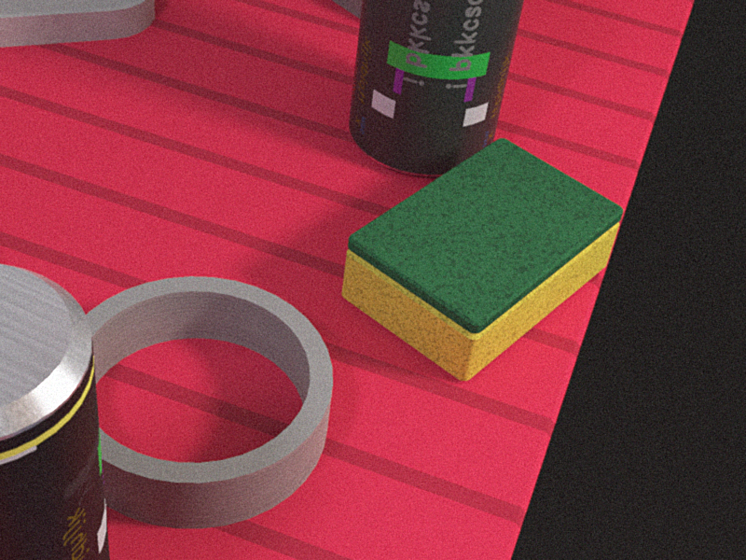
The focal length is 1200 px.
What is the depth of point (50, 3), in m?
0.588
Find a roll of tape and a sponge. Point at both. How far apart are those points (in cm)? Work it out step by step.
Roll of tape: pixel (233, 323), depth ≈ 43.3 cm
Sponge: pixel (479, 256), depth ≈ 44.1 cm
Difference across the image ≈ 9.3 cm
Depth difference = 44.1 − 43.3 = 0.8 cm
Straight-line distance = √(difference across the image² + depth difference²) = √(9.3² + 0.8²) = 9.3 cm
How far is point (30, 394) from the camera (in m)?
0.241
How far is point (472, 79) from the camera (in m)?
0.487
